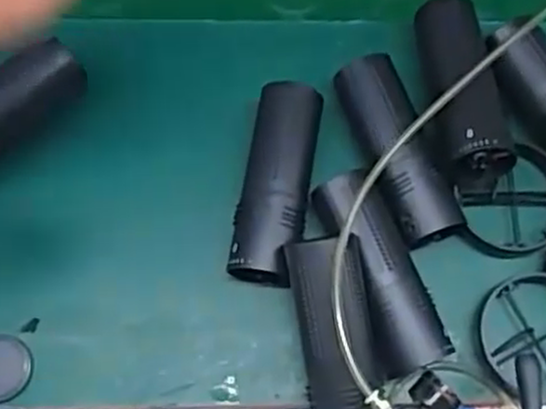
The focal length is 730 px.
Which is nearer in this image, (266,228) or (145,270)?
(266,228)

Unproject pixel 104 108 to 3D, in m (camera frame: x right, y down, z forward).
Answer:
(-0.155, -0.088, 0.676)

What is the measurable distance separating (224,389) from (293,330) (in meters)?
0.072

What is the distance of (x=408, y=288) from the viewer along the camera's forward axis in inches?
22.05

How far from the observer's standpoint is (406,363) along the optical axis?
0.548 meters

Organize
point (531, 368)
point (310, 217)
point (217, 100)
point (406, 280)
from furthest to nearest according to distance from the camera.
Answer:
point (217, 100)
point (310, 217)
point (406, 280)
point (531, 368)

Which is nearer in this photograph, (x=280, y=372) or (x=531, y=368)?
(x=531, y=368)

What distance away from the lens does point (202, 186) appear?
2.221 ft

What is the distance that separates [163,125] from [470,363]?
345mm

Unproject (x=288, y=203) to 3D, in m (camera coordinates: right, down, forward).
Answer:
(0.013, -0.001, 0.575)

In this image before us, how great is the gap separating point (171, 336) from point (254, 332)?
2.83 inches

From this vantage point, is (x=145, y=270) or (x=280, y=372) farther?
(x=145, y=270)

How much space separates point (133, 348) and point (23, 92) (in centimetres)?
24.0

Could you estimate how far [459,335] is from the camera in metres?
0.585

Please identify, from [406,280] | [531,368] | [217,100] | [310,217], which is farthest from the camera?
[217,100]

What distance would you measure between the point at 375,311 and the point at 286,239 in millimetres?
89

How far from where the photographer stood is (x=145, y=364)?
1.968 ft

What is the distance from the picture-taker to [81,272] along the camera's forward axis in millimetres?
652

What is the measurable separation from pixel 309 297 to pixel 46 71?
302mm

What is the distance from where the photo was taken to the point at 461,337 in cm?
58.5

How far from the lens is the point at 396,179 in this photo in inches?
22.98

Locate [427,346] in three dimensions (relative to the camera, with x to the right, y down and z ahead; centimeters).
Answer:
(11.6, 10.6, 54.3)

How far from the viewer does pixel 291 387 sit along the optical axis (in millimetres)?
579
